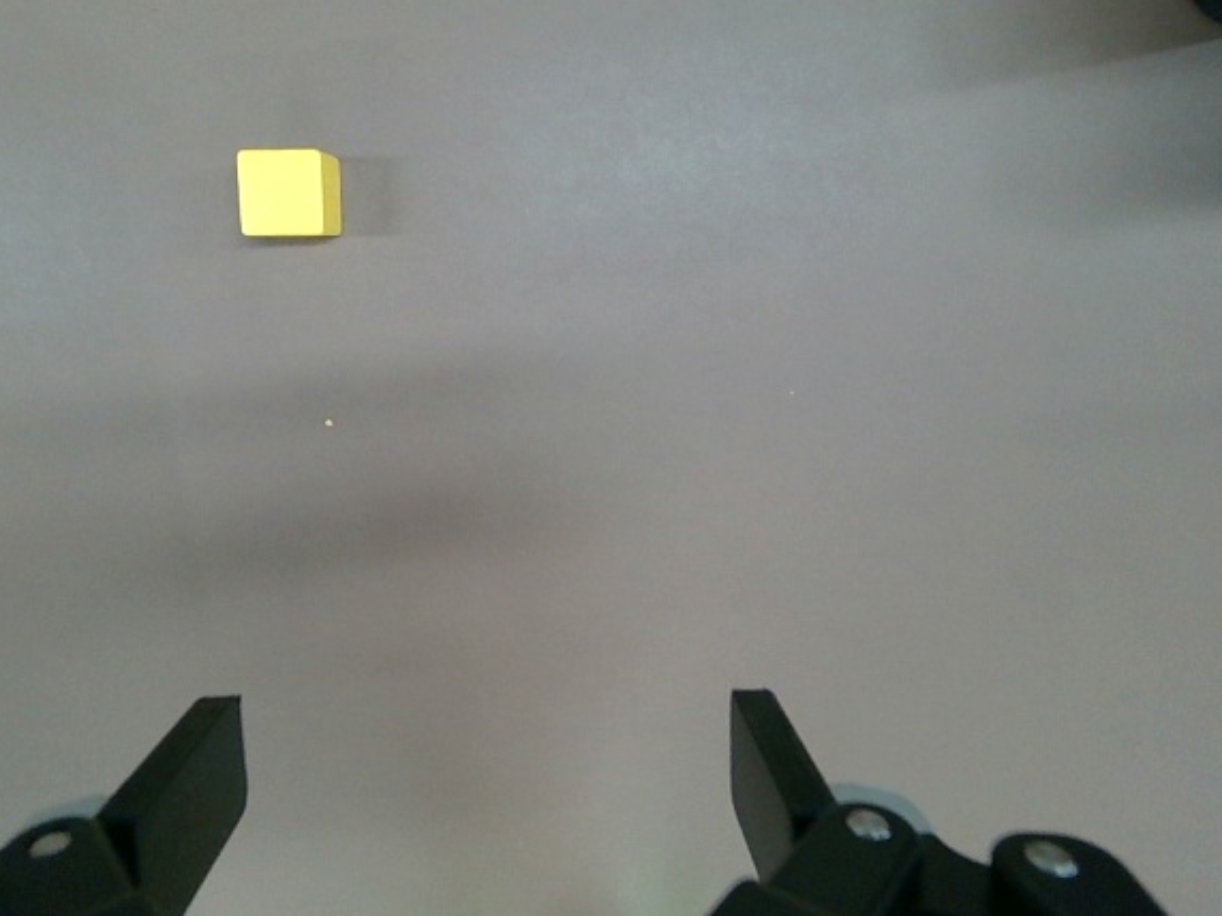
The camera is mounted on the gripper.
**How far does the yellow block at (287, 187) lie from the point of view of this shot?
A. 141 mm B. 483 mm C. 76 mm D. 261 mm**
B

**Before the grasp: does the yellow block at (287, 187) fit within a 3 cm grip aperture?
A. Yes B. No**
B

